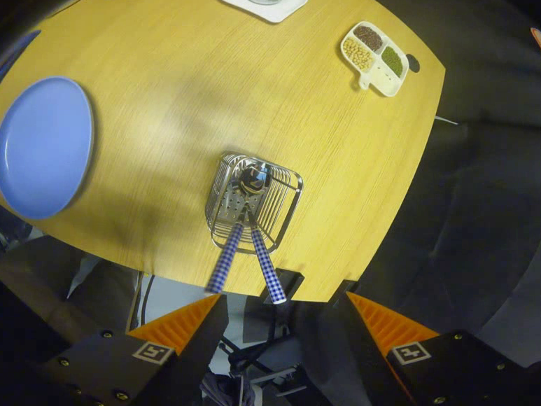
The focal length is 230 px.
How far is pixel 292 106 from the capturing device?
306 millimetres

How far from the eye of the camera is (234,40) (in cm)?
24.2

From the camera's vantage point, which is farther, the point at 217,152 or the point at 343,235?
the point at 343,235

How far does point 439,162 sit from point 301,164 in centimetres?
62.0

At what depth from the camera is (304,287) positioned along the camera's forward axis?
42.8 cm

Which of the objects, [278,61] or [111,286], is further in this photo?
[111,286]

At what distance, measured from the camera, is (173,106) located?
0.828 feet

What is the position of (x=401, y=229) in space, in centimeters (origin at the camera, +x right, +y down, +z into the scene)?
(47.9, 10.9, 74.1)

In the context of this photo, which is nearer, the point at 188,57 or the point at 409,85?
the point at 188,57

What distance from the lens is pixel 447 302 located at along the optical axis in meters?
0.514

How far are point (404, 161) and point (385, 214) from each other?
137 millimetres

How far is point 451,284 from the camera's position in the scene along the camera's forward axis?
1.722 feet

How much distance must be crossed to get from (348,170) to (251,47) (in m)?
0.280

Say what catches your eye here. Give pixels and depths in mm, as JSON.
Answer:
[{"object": "square black-and-white marker", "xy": [153, 352], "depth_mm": 62}]

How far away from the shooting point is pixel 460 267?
0.511 metres

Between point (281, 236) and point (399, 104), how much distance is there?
15.02 inches

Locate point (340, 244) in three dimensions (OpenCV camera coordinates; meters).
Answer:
(0.135, 0.092, 0.423)

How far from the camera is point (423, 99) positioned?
387 millimetres
